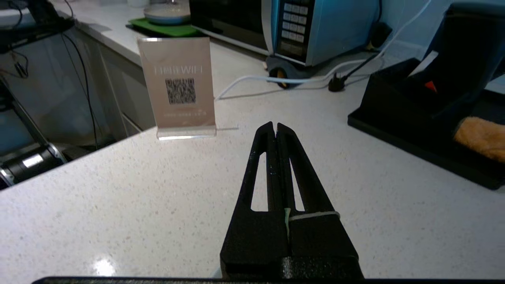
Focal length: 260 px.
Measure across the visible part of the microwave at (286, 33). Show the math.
True size ≈ 50.3 cm
Opposite edges: (204, 33), (369, 33)
Size in pixels = 369 - 204 = 165 px
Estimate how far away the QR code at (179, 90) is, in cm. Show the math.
True size ≈ 4.2 cm
Opposite edges: (167, 91), (194, 90)
Size in pixels = √((194 - 167)² + (91 - 90)²) = 27 px
Depth = focal length · true size / size in pixels = 260 · 4.2 / 27 = 40.4 cm
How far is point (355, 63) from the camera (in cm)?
69.3
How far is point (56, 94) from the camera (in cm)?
134.1
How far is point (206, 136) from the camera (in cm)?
44.0
